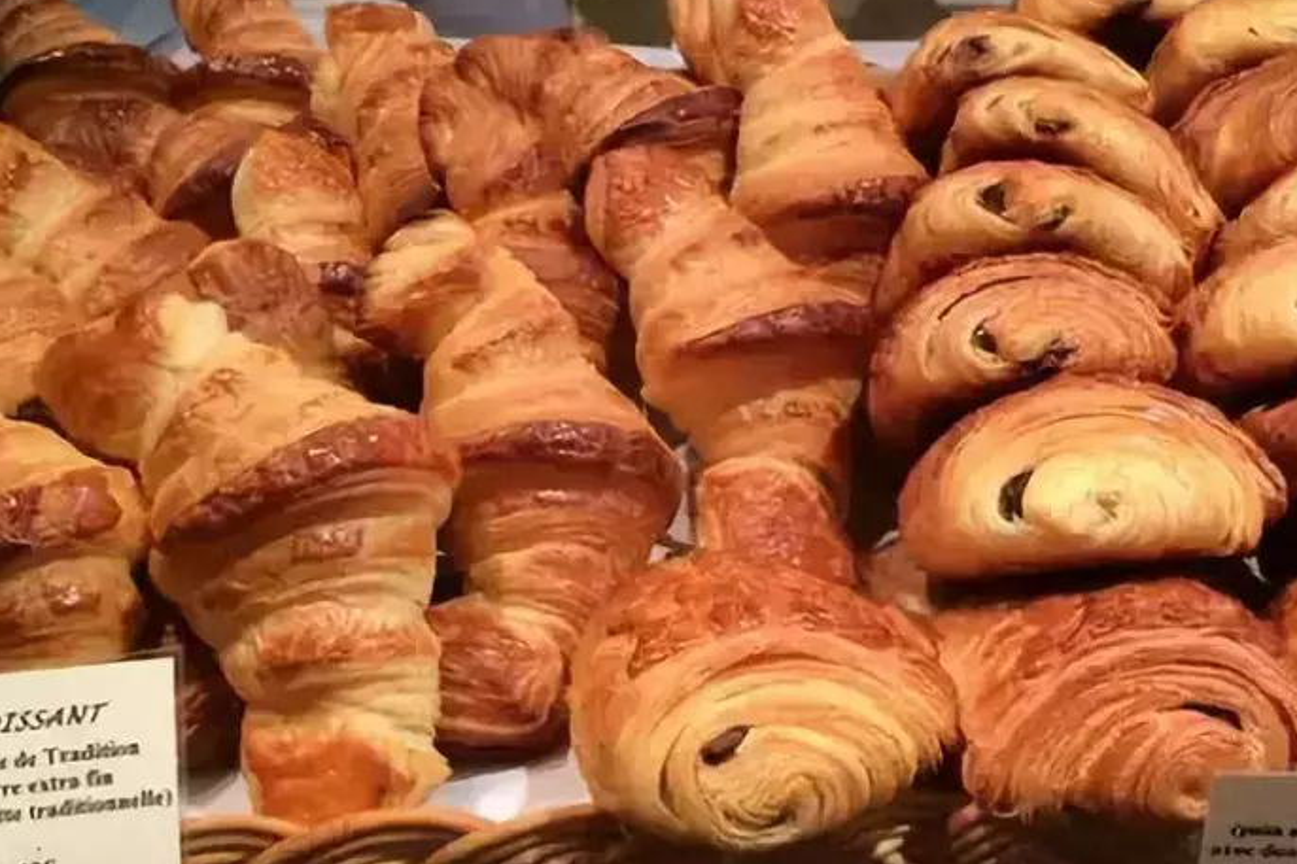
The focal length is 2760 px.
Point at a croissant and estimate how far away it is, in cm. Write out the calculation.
Location: (517, 471)
Edge pixels: (467, 222), (547, 738)
Size in pixels = sqrt((547 - 467)^2 + (738 - 222)^2) = 522 px
Physical size ≈ 12.6 cm
Depth = focal length * physical size / size in pixels = 2760 * 12.6 / 522 = 66.6 cm
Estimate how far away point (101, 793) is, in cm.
58.8
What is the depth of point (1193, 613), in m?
0.608
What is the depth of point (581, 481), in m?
0.668
